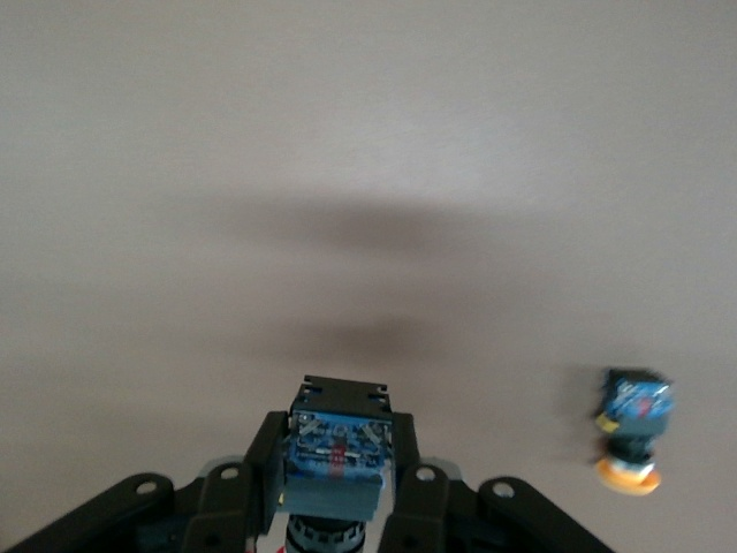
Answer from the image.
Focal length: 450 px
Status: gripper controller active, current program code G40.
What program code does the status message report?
The status message reports program code G40.
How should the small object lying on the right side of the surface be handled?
It should be gripped gently by its sides, as it appears to have exposed electronic parts.
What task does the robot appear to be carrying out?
The gripper appears to be holding or positioning a small electronic component above a plain surface, with a similar-looking one lying nearby.
Say how far pixel x=667, y=514 is from the spot near x=630, y=431. [centimeters]
10.4 cm.
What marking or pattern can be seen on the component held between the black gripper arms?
It has a blue, circuit-like pattern with a reddish patch near its centre.
